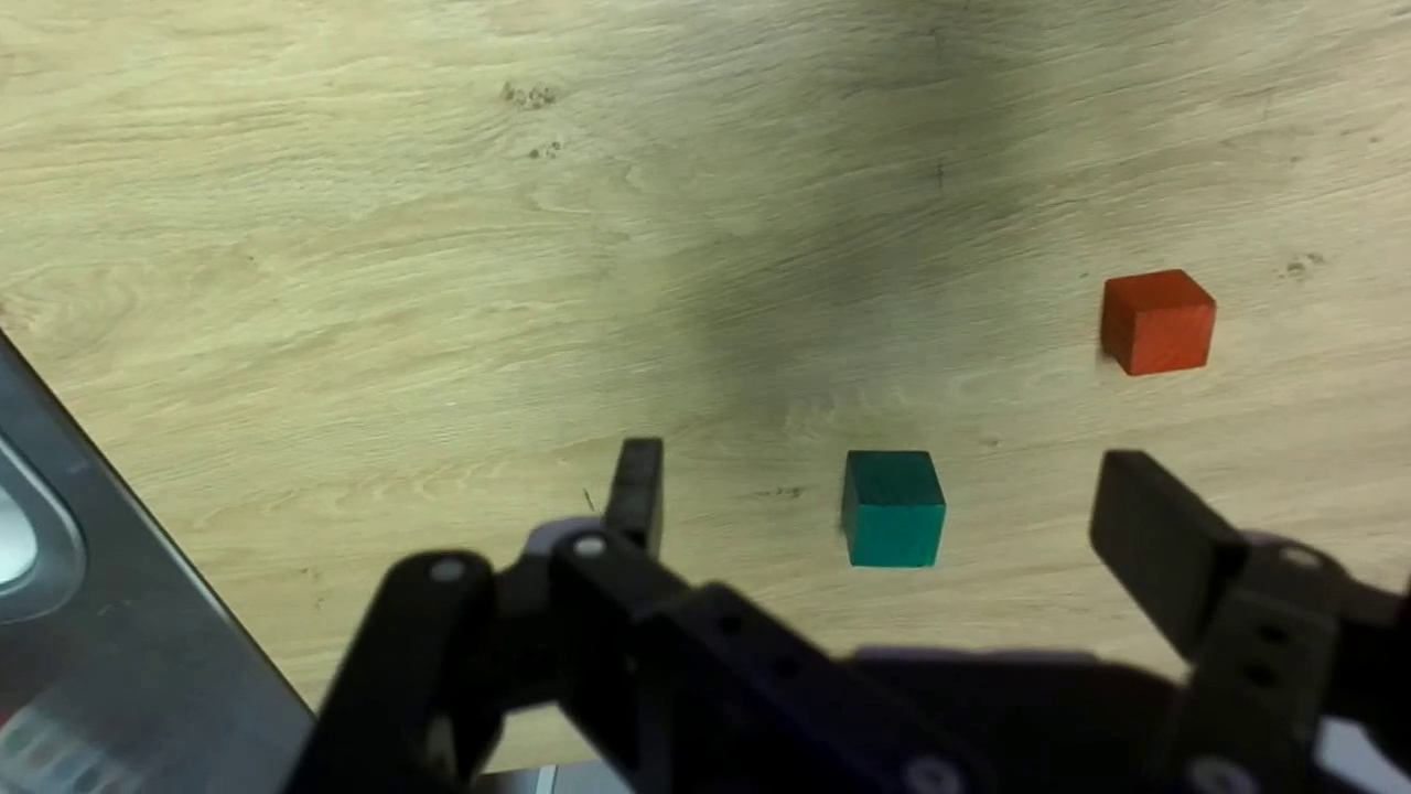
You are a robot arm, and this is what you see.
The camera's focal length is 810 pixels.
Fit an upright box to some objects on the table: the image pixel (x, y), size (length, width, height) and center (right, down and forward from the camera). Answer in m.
- red cube: [1163, 321]; [0.042, 0.037, 0.048]; [0.229, -0.042, 0.418] m
- green cube: [894, 506]; [0.055, 0.043, 0.054]; [0.109, 0.064, 0.485] m

